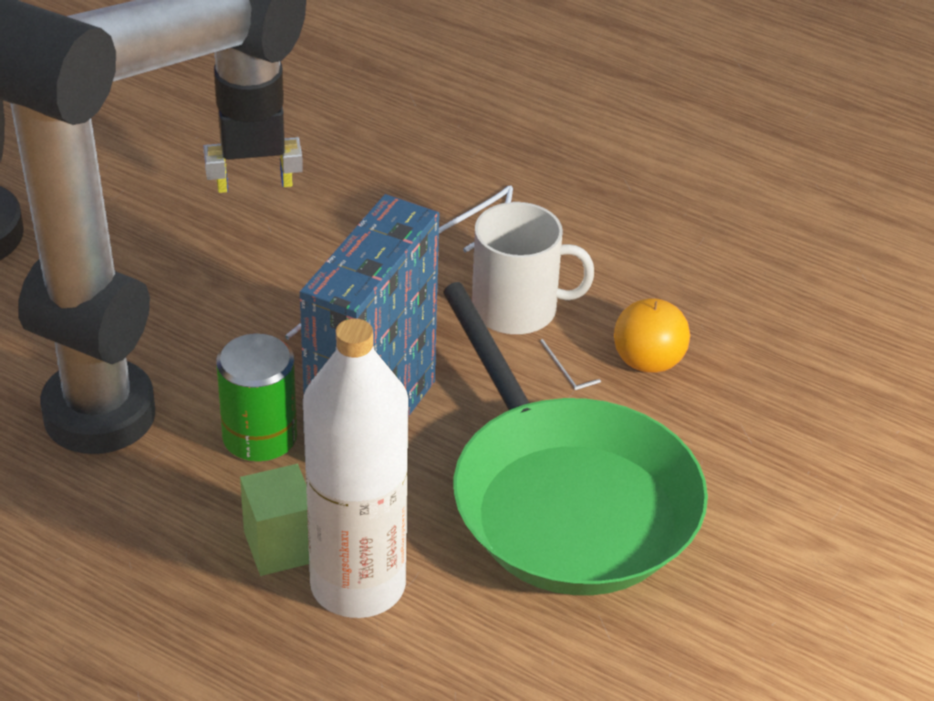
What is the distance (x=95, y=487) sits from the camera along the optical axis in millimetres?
1847

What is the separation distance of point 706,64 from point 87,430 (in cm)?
97.5

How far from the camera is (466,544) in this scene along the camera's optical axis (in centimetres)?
180.7

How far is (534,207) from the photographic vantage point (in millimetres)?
2018

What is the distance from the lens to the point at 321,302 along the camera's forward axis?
1.724m

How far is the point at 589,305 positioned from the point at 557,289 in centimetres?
5.0

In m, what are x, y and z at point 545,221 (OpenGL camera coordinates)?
(0.083, 0.136, -2.020)

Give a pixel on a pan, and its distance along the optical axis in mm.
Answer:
(573, 484), 1863 mm

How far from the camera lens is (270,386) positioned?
1809mm

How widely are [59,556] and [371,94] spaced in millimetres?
799

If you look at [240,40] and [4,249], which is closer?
[240,40]

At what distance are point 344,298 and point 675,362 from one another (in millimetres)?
410

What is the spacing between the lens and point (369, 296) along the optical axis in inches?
67.99

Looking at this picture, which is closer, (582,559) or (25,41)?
(25,41)

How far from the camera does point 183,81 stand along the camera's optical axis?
7.709ft

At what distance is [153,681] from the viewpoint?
167.9cm

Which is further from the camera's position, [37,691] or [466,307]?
[466,307]

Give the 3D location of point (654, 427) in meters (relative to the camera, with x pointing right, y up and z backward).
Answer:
(0.183, -0.075, -1.872)

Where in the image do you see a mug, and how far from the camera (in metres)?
[521, 279], 1.976 metres
